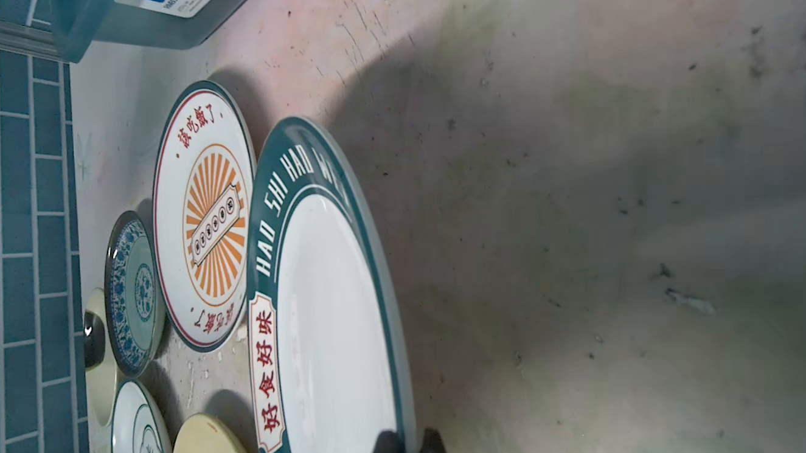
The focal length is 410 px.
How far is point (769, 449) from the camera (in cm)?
10.5
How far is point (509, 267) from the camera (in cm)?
15.3
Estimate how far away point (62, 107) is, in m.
0.714
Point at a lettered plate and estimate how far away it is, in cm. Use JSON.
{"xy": [205, 167], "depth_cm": 31.8}
